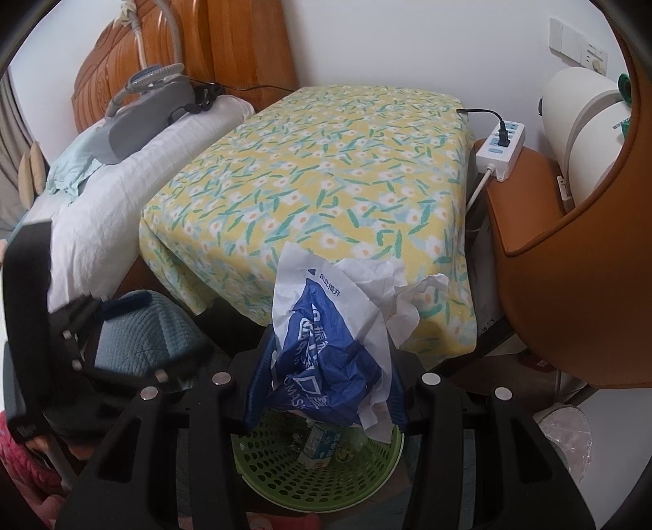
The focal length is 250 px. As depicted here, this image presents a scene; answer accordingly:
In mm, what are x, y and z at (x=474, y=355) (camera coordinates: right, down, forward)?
(243, 141, 338)

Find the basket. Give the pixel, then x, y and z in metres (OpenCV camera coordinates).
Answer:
[285, 477], at (-0.069, 0.365, 0.324)

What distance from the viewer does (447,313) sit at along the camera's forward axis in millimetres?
170

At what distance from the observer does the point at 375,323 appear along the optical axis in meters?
0.088

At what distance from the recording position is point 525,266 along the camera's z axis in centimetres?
18.6

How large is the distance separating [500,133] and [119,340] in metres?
0.636

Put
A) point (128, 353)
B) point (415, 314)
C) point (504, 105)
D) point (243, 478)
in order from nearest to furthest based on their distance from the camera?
point (415, 314)
point (128, 353)
point (243, 478)
point (504, 105)

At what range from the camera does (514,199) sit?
271 mm

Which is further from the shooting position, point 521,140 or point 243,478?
point 521,140

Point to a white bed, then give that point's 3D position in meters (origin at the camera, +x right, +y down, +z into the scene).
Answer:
[122, 175], at (-0.330, -0.151, 0.290)

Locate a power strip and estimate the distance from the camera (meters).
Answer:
(499, 151), 0.293 meters

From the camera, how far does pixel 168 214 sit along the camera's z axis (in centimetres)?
27.4

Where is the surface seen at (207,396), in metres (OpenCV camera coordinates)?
(-0.037, 0.040, 0.065)

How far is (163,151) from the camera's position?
1.089ft

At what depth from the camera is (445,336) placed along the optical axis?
0.559 ft

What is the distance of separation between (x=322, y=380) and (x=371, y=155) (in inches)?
10.47

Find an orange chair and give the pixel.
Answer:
[570, 245]

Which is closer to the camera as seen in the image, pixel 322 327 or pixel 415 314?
pixel 322 327

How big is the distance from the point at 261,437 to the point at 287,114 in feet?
1.984

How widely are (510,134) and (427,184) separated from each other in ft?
0.912

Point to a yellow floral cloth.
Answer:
[326, 171]

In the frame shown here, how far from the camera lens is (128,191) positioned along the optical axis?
0.955 ft
